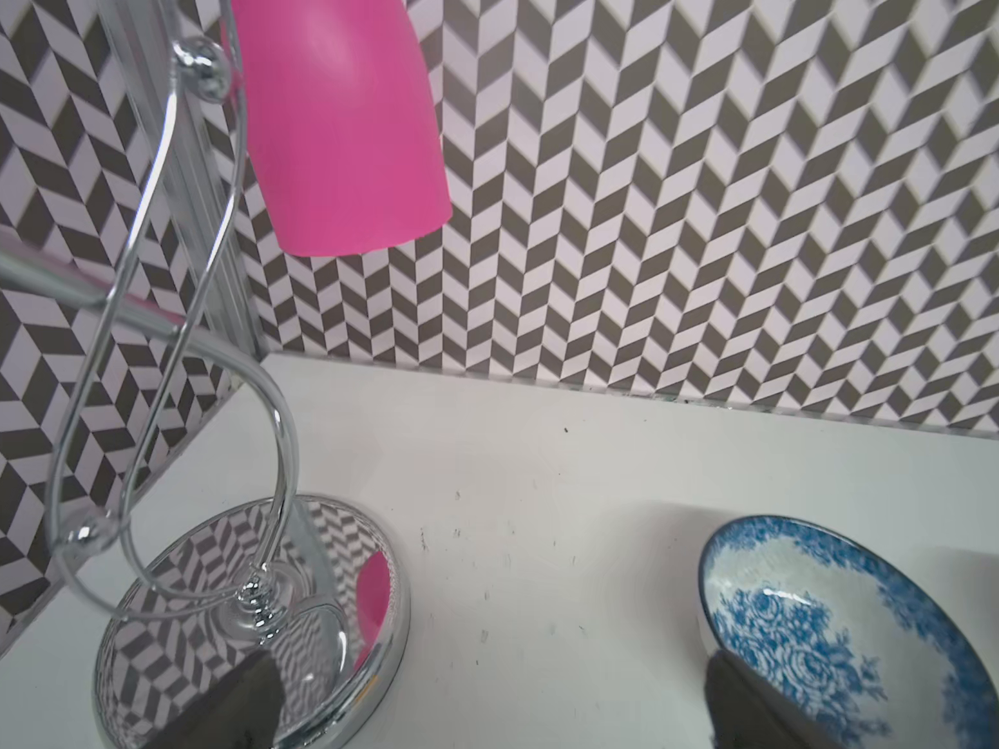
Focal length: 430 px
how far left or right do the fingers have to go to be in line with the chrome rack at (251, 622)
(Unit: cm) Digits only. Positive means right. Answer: -11.3
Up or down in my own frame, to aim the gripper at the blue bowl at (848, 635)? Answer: down
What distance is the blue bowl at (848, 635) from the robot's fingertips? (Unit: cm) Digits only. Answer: 24.1
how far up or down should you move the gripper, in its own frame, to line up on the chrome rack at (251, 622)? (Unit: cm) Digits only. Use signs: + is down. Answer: 10.7
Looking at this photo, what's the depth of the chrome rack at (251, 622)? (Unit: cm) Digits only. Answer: 22.6
